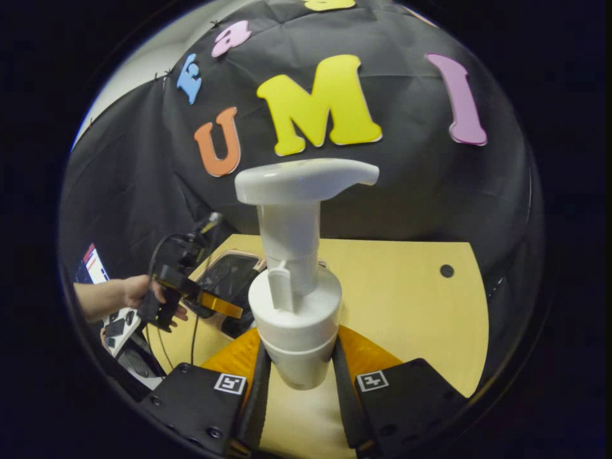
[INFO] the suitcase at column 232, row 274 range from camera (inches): 25.2
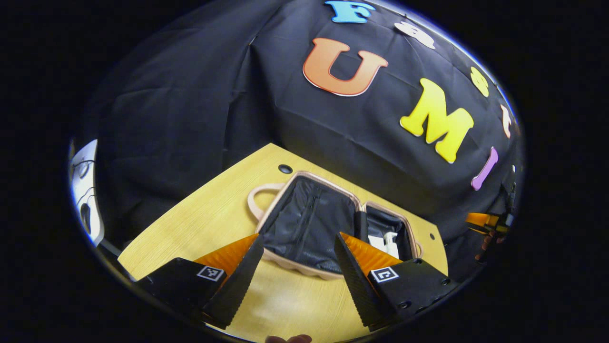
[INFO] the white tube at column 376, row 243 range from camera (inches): 14.6
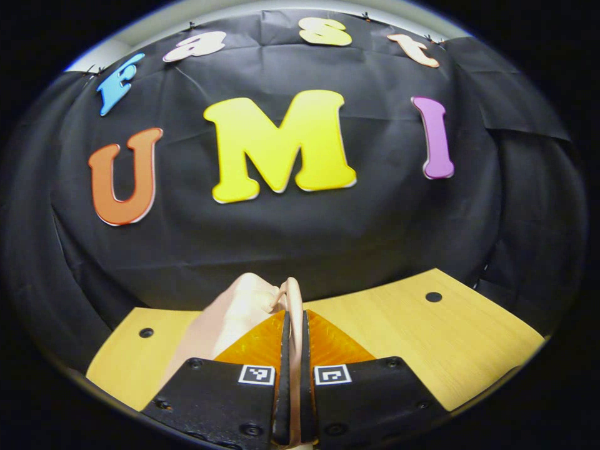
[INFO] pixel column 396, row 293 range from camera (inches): 19.7
